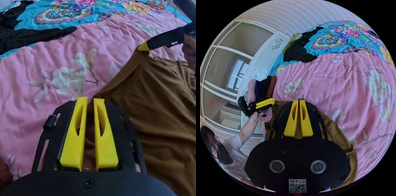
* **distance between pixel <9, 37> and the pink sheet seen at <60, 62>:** 35 centimetres.
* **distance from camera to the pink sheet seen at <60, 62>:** 30 centimetres.
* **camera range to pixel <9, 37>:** 35 centimetres.
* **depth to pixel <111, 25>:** 42 centimetres.
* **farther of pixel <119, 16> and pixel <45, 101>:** Pixel <119, 16>.
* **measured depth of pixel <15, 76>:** 26 centimetres.
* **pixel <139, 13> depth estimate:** 53 centimetres.
